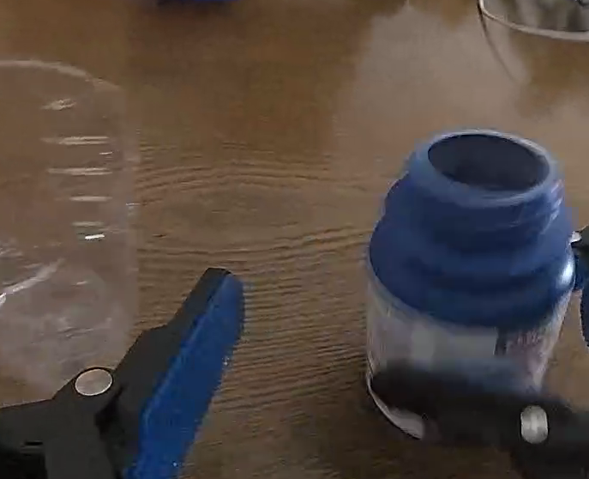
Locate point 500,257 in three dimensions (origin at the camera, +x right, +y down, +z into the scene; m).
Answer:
(0.052, 0.006, 0.129)

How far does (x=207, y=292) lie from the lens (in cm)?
11.6

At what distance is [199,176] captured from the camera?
249mm

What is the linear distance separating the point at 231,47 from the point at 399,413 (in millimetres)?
255

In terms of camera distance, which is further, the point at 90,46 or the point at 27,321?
the point at 90,46

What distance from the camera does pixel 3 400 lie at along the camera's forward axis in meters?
0.16

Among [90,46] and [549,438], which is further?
[90,46]

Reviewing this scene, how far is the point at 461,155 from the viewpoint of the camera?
0.474ft

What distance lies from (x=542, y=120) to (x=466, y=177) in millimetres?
255

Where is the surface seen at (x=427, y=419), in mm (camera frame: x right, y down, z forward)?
(35, 53, 143)

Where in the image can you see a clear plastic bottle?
(21,208)

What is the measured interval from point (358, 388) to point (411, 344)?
0.06 meters

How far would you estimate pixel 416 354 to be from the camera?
0.14 meters

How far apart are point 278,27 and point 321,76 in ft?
0.20

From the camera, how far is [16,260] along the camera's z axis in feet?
0.65

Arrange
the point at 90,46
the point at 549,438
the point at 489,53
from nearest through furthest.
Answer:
the point at 549,438 → the point at 90,46 → the point at 489,53

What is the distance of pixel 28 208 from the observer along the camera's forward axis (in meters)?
0.21

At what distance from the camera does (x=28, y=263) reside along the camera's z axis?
7.77 inches
